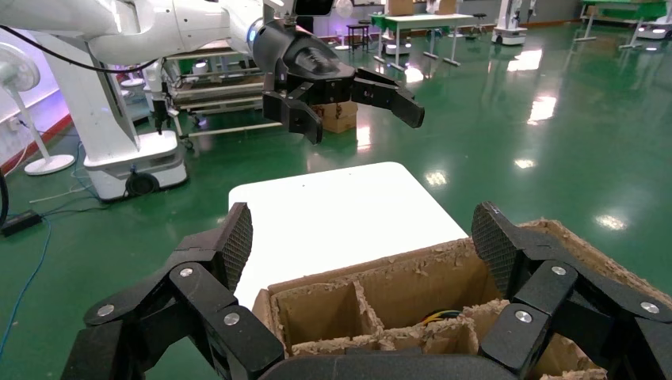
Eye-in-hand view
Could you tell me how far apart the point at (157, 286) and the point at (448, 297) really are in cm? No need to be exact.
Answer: 40 cm
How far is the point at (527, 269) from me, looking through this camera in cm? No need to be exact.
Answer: 11 cm
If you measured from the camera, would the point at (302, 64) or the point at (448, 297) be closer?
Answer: the point at (302, 64)
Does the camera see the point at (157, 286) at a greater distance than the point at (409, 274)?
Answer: no
